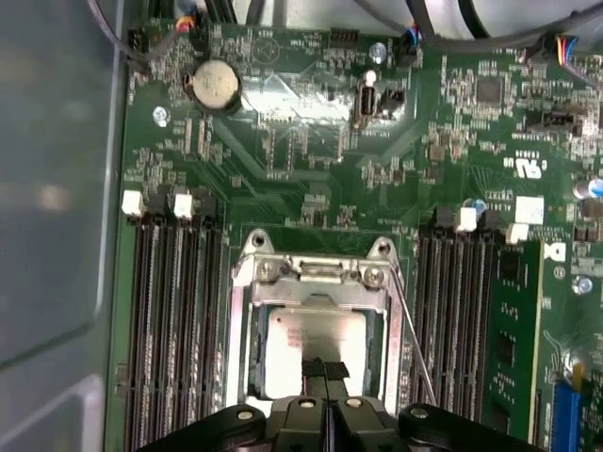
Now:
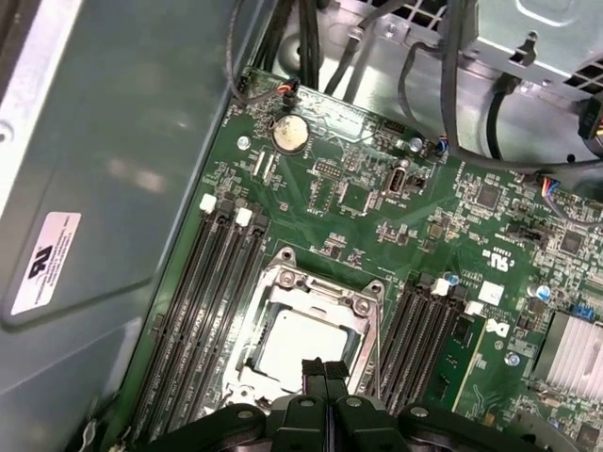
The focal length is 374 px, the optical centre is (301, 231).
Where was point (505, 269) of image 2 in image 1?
[538, 175]
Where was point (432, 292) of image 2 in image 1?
[457, 229]
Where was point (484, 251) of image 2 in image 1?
[505, 161]
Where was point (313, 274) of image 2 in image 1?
[298, 254]
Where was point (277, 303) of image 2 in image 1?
[264, 305]
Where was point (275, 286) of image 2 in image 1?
[255, 284]
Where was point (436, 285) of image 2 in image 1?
[460, 219]
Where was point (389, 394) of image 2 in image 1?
[441, 375]
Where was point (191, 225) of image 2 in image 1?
[127, 240]
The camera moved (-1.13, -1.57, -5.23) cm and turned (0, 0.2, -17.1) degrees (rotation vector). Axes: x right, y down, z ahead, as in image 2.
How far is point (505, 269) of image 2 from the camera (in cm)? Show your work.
In image 1: (538, 175)
Lens distortion: small
Corrected for the turn = (538, 175) rotated by (0, -0.2, 17.1) degrees = (542, 247)
Disparity in x = 542 − 505 = 37 px
Pixels from centre = 542 − 301 = 241 px
Depth = (focal length × move right − pixels from centre × move ahead) ÷ disparity = (374 × (-1.13) − 241 × (-5.23)) ÷ 37 = (-422.62 − (-1260.43)) ÷ 37 = 837.81 ÷ 37 = 22.6 cm
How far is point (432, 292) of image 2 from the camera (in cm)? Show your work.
In image 1: (457, 229)
Lens distortion: small
Corrected for the turn = (457, 229) rotated by (0, -0.2, 17.1) degrees = (449, 275)
Disparity in x = 449 − 432 = 17 px
Pixels from centre = 449 − 301 = 148 px
Depth = (focal length × move right − pixels from centre × move ahead) ÷ disparity = (374 × (-1.13) − 148 × (-5.23)) ÷ 17 = (-422.62 − (-774.04)) ÷ 17 = 351.42 ÷ 17 = 20.7 cm
